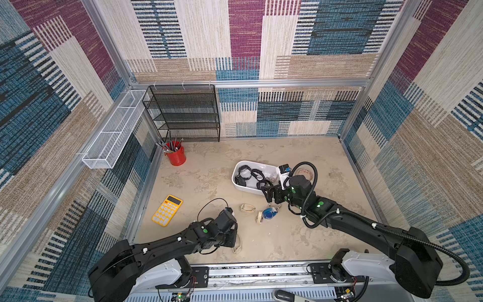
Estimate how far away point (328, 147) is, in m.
1.193
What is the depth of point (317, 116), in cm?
116.5
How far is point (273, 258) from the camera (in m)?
0.798
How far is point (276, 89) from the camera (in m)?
1.017
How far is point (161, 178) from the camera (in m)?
1.052
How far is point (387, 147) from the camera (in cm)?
88.1
